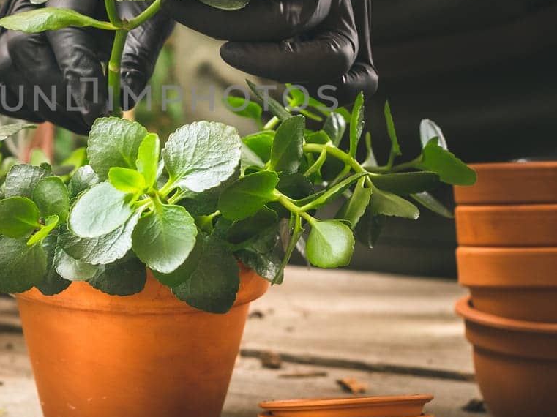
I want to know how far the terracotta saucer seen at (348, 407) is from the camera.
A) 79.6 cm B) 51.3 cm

A

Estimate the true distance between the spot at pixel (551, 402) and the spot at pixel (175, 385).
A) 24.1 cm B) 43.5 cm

A

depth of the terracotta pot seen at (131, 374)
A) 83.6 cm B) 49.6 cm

A

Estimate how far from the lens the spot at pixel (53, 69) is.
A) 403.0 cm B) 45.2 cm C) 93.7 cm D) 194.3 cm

C

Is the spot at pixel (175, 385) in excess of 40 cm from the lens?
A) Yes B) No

A

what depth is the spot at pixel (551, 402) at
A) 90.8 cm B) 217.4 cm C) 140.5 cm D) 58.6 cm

A

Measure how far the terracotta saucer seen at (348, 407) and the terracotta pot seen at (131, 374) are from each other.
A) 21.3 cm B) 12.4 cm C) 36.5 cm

B

